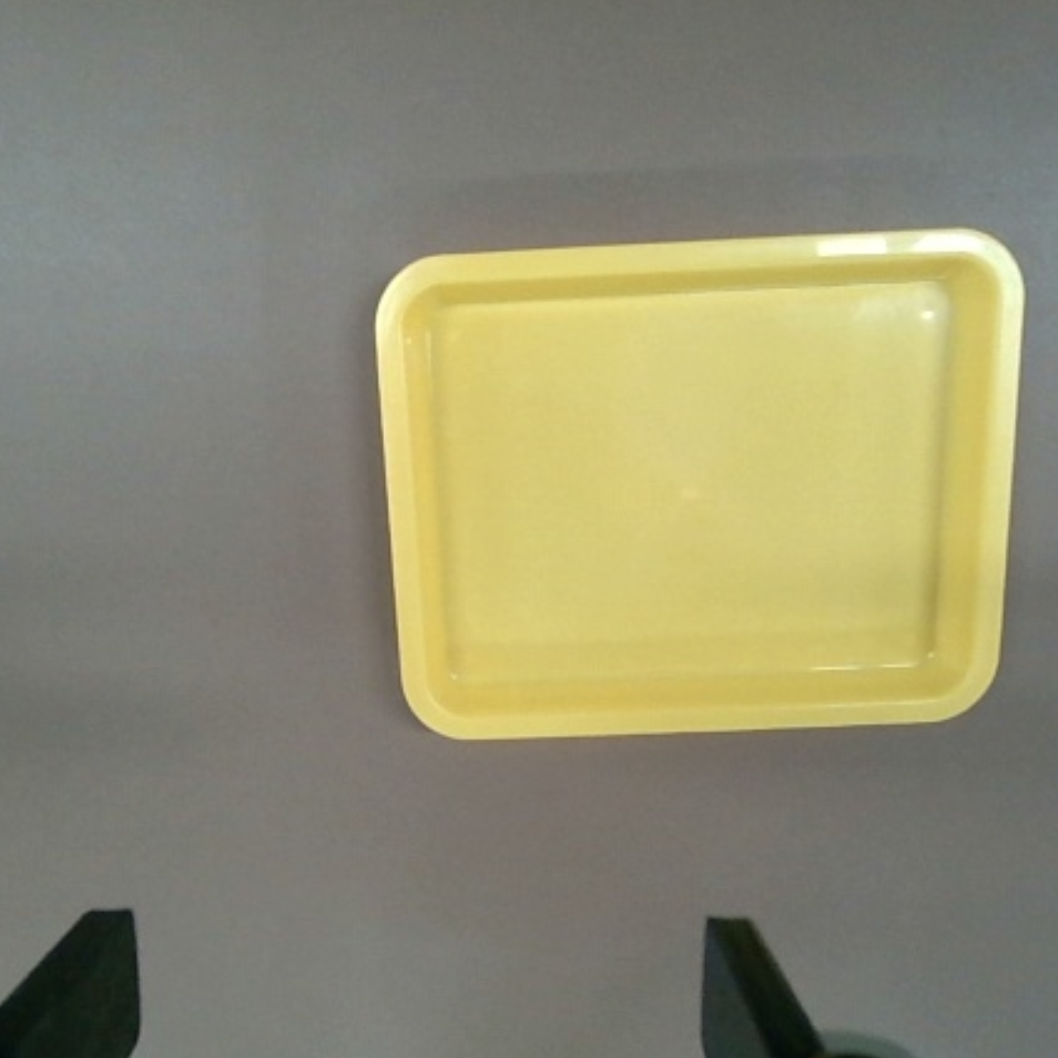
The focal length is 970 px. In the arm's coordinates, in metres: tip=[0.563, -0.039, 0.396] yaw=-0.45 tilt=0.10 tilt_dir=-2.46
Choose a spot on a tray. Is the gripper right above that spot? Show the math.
Tray: pixel (700, 476)
Spot straight below the gripper: (496, 550)
Gap right in the image ≈ 0.115 m
Gap up in the image ≈ 0.041 m
Image right, in the arm's axes = (cos(yaw), sin(yaw)) = (cos(-0.45), sin(-0.45)) = (0.900, -0.435)
Image up, in the arm's axes = (-sin(yaw), cos(yaw)) = (0.435, 0.900)
Move = gap right × image right + gap up × image up = 0.115 × (0.900, -0.435) + 0.041 × (0.435, 0.900) = (0.121, -0.013) m
Target = tip + move = (0.563, -0.039) + (0.121, -0.013) = (0.684, -0.052) m
Distance to move = √(0.121² + (-0.013)²) = 0.122 m
Lined up (within 0.02 m)? 0.122 ≥ 0.02, so no
